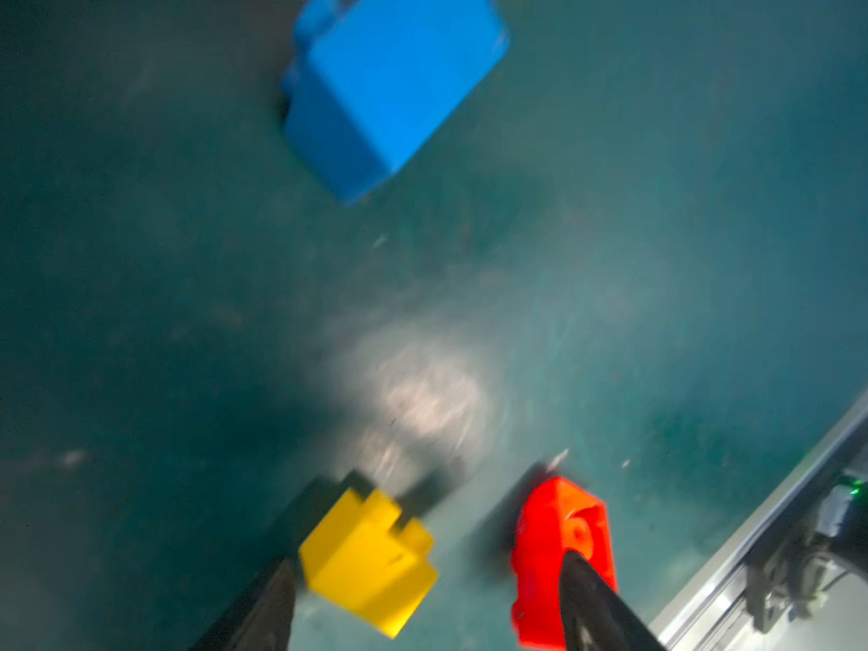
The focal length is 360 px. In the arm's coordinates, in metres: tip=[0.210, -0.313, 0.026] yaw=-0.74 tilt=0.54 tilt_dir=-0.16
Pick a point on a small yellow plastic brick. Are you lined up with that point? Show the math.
Small yellow plastic brick: pixel (368, 563)
Where the gripper would land: (418, 554)
Offset right in the image: about -0.014 m
Offset up in the image: about 0.002 m
Image right, in the arm's axes = (cos(yaw), sin(yaw)) = (cos(-0.74), sin(-0.74)) = (0.738, -0.674)
Image up, in the arm's axes = (-sin(yaw), cos(yaw)) = (0.674, 0.738)
Move = offset right * image right + offset up * image up = -0.014 * (0.738, -0.674) + 0.002 * (0.674, 0.738) = (-0.009, 0.011) m
New position = tip + move = (0.210, -0.313) + (-0.009, 0.011) = (0.201, -0.302) m
Length of the move = sqrt((-0.009)^2 + 0.011^2) = 0.014 m
Lined up (within 0.02 m)? 0.014 < 0.02, so yes
